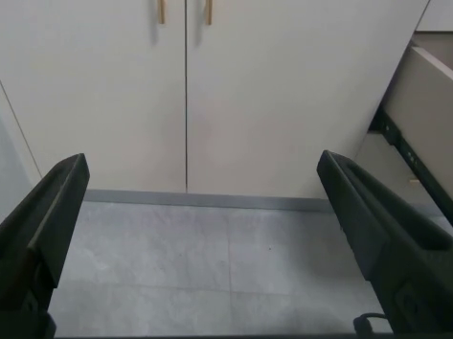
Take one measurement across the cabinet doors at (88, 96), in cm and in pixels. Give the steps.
Actual size ≈ 41.1 cm
Opposite edges: (7, 96), (185, 96)
Size in the image = 185 − 7 = 178 px
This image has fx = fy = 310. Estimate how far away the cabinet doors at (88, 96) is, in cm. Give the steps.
Distance from the camera = focal length × actual size ÷ size in the image = 310 × 41.1 ÷ 178 = 71.6 cm
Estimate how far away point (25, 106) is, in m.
0.722
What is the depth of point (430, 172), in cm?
51.9
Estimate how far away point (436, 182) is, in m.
0.504
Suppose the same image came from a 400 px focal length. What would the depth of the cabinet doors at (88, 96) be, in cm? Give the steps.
Distance from the camera = focal length × actual size ÷ size in the image = 400 × 41.1 ÷ 178 = 92.4 cm
